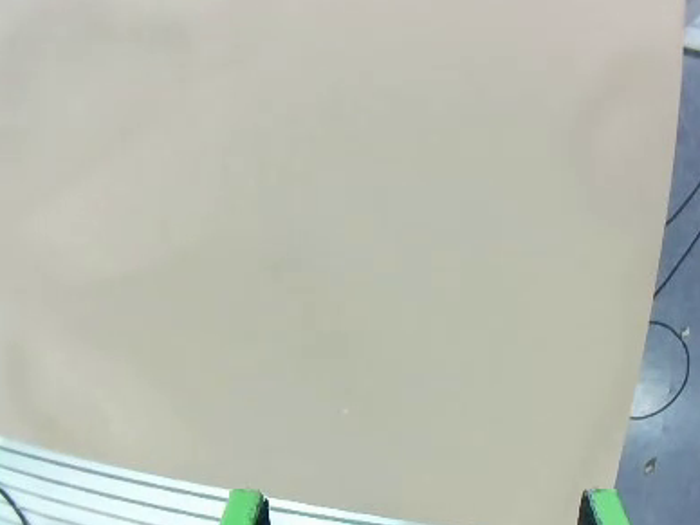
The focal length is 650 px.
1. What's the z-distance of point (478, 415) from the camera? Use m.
Around 0.59 m.
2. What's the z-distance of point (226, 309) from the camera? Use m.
Around 0.63 m.
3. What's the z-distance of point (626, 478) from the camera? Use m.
Around 1.43 m.
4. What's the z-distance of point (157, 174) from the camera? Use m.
Around 0.64 m.
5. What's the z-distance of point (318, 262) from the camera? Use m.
Around 0.61 m.
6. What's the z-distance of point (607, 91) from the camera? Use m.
Around 0.56 m.
